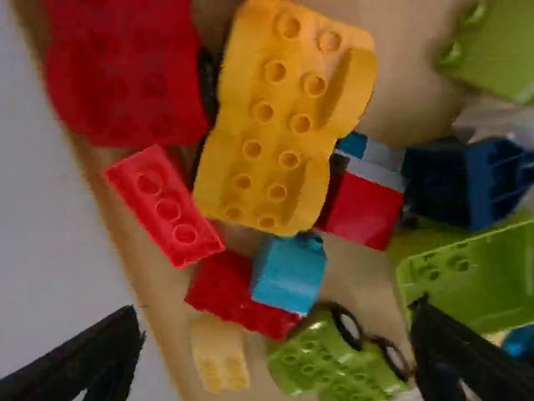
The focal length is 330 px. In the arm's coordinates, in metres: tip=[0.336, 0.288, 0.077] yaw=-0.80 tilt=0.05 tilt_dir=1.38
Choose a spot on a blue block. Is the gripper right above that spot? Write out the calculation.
Blue block: pixel (289, 265)
Going straight down, the gripper lands at: (278, 221)
Gap right in the image ≈ 0.006 m
Gap up in the image ≈ -0.028 m
Image right, in the arm's axes = (cos(yaw), sin(yaw)) = (cos(-0.80), sin(-0.80)) = (0.697, -0.717)
Image up, in the arm's axes = (-sin(yaw), cos(yaw)) = (0.717, 0.697)
Move = gap right * image right + gap up * image up = 0.006 * (0.697, -0.717) + (-0.028) * (0.717, 0.697) = (-0.016, -0.024) m
Goal = tip + move = (0.336, 0.288) + (-0.016, -0.024) = (0.320, 0.264) m
Length of the move = sqrt((-0.016)^2 + (-0.024)^2) = 0.029 m
Lined up (within 0.02 m)? 0.029 >= 0.02, so no
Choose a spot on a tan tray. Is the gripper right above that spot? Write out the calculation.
Tan tray: pixel (414, 104)
Going straight down, the gripper lands at: (278, 221)
Gap right in the image ≈ 0.066 m
Gap up in the image ≈ 0.050 m
Image right, in the arm's axes = (cos(yaw), sin(yaw)) = (cos(-0.80), sin(-0.80)) = (0.697, -0.717)
Image up, in the arm's axes = (-sin(yaw), cos(yaw)) = (0.717, 0.697)
Move = gap right * image right + gap up * image up = 0.066 * (0.697, -0.717) + 0.050 * (0.717, 0.697) = (0.082, -0.012) m
Goal = tip + move = (0.336, 0.288) + (0.082, -0.012) = (0.418, 0.276) m
Length of the move = sqrt(0.082^2 + (-0.012)^2) = 0.083 m
Lined up (within 0.02 m)? 0.083 >= 0.02, so no
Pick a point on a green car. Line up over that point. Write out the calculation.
Green car: pixel (329, 359)
Going straight down, the gripper lands at: (278, 221)
Gap right in the image ≈ 0.032 m
Gap up in the image ≈ -0.109 m
Image right, in the arm's axes = (cos(yaw), sin(yaw)) = (cos(-0.80), sin(-0.80)) = (0.697, -0.717)
Image up, in the arm's axes = (-sin(yaw), cos(yaw)) = (0.717, 0.697)
Move = gap right * image right + gap up * image up = 0.032 * (0.697, -0.717) + (-0.109) * (0.717, 0.697) = (-0.056, -0.099) m
Goal = tip + move = (0.336, 0.288) + (-0.056, -0.099) = (0.280, 0.189) m
Length of the move = sqrt((-0.056)^2 + (-0.099)^2) = 0.114 m
Lined up to begin with (within 0.02 m)? 0.114 >= 0.02, so no
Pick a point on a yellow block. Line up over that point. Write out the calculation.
Yellow block: pixel (299, 71)
Going straight down, the gripper lands at: (278, 221)
Gap right in the image ≈ 0.008 m
Gap up in the image ≈ 0.066 m
Image right, in the arm's axes = (cos(yaw), sin(yaw)) = (cos(-0.80), sin(-0.80)) = (0.697, -0.717)
Image up, in the arm's axes = (-sin(yaw), cos(yaw)) = (0.717, 0.697)
Move = gap right * image right + gap up * image up = 0.008 * (0.697, -0.717) + 0.066 * (0.717, 0.697) = (0.053, 0.040) m
Goal = tip + move = (0.336, 0.288) + (0.053, 0.040) = (0.389, 0.328) m
Length of the move = sqrt(0.053^2 + 0.040^2) = 0.066 m
Lined up to begin with (within 0.02 m)? 0.066 >= 0.02, so no
